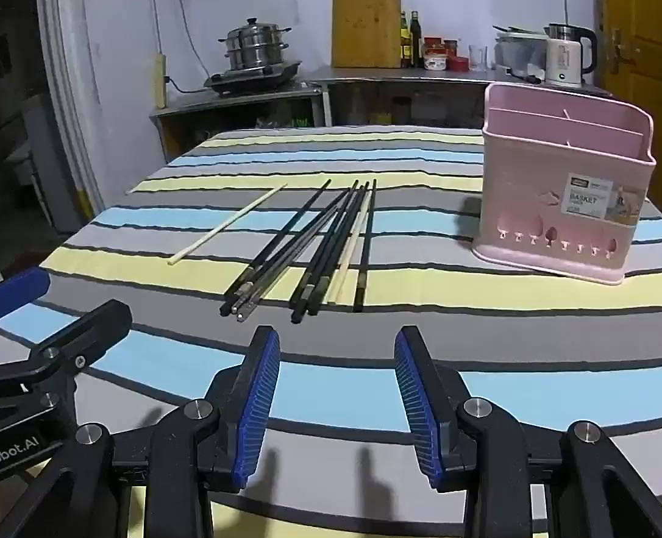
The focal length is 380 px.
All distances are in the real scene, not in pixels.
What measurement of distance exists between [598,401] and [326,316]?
0.197 m

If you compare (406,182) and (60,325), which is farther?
(406,182)

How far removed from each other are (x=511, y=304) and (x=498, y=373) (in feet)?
0.221

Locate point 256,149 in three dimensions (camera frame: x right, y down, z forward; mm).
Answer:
(-130, -208, 625)

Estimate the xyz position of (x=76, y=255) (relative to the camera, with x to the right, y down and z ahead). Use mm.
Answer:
(-306, -11, 377)

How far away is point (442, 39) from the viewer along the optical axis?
1.410 m

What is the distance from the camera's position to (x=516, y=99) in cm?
29.8

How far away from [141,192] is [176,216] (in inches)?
5.32

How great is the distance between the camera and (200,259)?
348mm

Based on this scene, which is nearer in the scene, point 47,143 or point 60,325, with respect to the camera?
point 60,325

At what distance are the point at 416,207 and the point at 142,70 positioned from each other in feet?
4.624

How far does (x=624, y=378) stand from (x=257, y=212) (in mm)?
390

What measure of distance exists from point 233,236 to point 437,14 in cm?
157.5

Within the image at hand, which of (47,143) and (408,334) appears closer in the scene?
(408,334)

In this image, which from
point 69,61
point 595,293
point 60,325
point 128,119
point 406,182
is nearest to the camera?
point 595,293

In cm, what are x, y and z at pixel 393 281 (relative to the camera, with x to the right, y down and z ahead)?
(4.9, 1.0, 29.4)

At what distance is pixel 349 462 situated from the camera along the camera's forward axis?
0.578ft

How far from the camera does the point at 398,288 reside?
28.6 centimetres

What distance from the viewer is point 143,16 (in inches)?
45.26

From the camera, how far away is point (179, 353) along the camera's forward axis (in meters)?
0.250

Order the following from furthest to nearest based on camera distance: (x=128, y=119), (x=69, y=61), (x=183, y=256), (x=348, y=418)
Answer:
(x=128, y=119) → (x=69, y=61) → (x=183, y=256) → (x=348, y=418)

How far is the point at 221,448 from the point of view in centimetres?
7.0

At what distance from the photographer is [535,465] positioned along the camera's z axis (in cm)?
6.4
